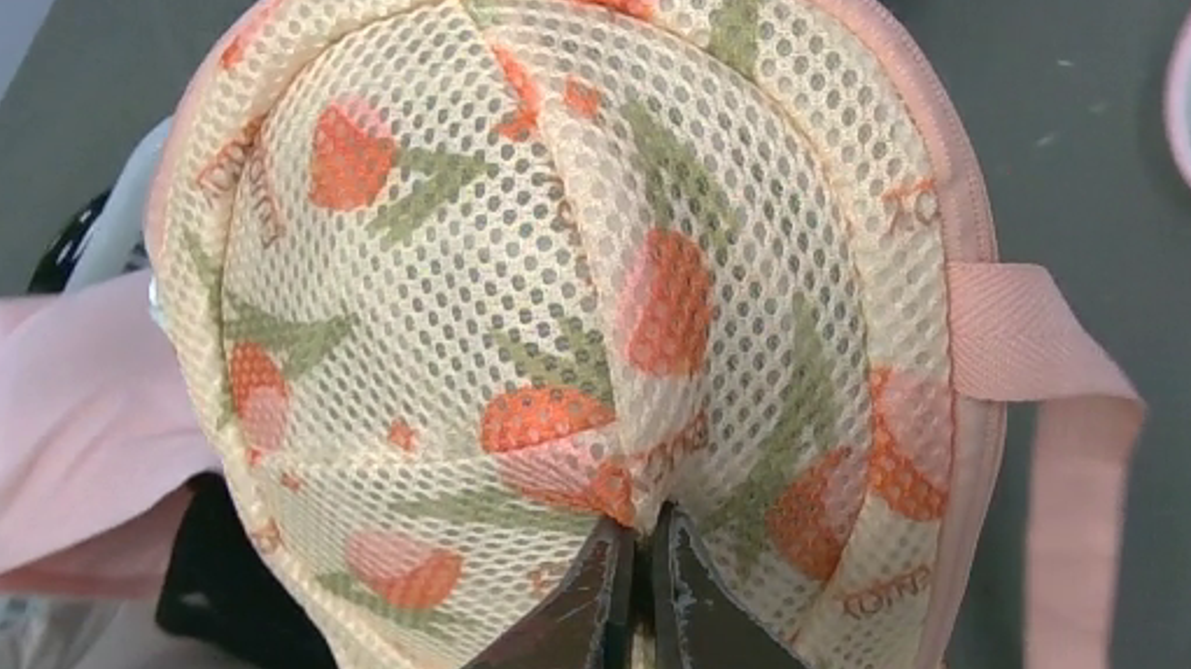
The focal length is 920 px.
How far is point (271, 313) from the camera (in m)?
0.164
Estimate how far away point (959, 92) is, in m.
0.430
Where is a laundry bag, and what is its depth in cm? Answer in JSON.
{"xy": [569, 210], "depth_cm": 13.1}
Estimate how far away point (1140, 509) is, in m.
0.342
